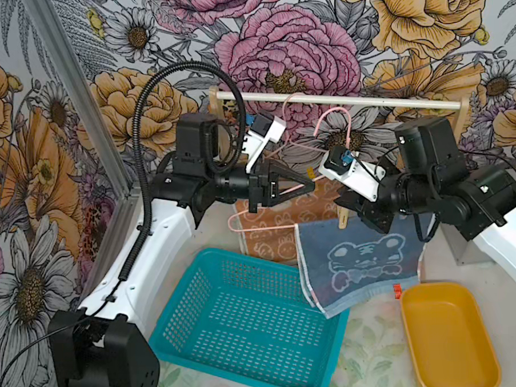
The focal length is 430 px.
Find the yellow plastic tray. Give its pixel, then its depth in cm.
(450, 343), 91.5 cm
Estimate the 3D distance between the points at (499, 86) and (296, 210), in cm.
57.4
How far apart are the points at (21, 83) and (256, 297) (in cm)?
63.9
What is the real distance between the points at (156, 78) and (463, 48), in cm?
71.1
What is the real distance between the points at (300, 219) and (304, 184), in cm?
30.3
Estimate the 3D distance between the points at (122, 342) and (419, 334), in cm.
66.0
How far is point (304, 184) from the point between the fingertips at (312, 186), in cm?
1.5
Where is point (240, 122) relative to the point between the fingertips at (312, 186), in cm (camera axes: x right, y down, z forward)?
-10.6, -8.9, -6.1
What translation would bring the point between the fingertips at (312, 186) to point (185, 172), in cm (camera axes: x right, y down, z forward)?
-18.8, -1.5, -5.8
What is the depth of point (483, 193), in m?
0.489
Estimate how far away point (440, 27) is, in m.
0.938
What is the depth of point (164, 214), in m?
0.563
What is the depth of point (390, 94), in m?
1.062
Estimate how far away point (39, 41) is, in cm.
89.8
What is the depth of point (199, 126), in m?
0.614
